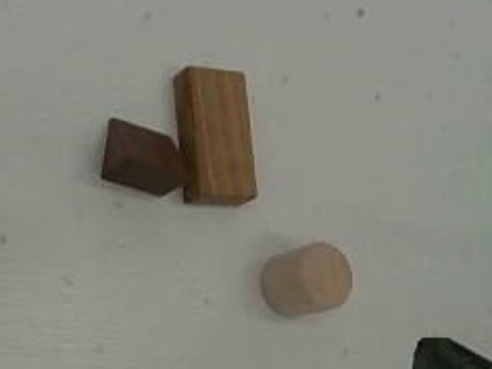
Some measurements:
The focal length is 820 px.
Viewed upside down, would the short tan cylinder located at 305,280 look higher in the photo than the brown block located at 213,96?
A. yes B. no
A.
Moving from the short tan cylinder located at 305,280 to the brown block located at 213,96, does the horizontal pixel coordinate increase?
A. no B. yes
A.
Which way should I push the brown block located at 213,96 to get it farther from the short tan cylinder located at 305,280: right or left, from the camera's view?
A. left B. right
A.
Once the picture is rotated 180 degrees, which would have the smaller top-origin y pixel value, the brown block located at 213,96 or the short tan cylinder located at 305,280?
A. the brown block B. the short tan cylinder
B.
